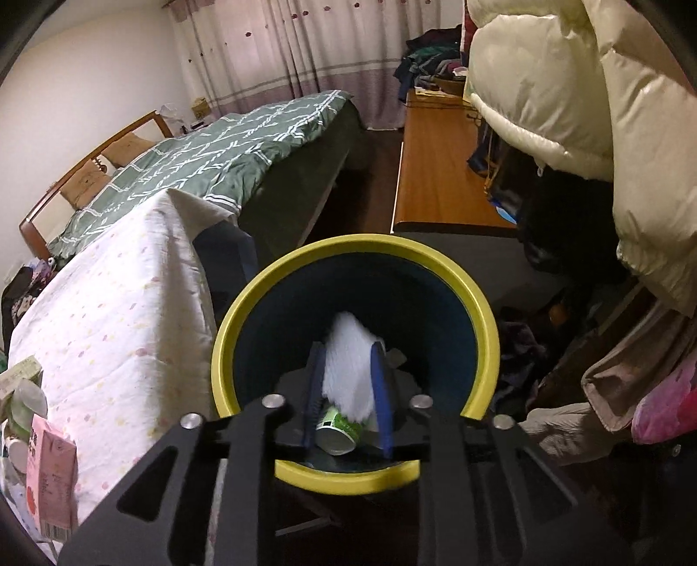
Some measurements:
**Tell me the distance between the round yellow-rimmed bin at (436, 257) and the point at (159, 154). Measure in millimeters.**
roughly 2535 mm

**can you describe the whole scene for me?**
it's a cluttered bedroom with a bed under a green patterned cover and long patterned curtains at the back. a dark round container with a yellow rim is in front of the gripper, with something white and fluffy and a green item inside. a puffy cream jacket and other clothes hang or pile up on the right, near a brown wooden surface.

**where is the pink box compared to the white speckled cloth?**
the pink box is next to the white speckled cloth, at the left edge of the view.

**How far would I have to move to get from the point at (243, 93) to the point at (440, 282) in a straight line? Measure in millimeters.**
Around 3237 mm.

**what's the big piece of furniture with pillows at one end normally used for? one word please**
sleeping

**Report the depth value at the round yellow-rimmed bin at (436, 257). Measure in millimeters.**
Approximately 238 mm.

